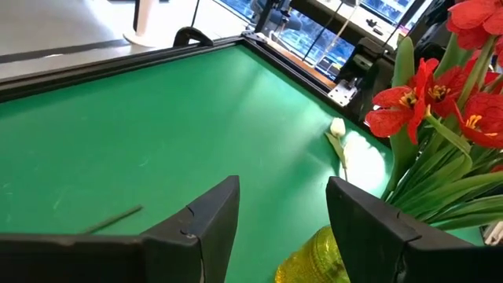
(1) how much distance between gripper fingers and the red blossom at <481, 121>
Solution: 11 cm
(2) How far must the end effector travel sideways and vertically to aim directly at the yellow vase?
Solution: right: 5 cm / down: 14 cm
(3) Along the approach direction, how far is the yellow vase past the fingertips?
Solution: 9 cm
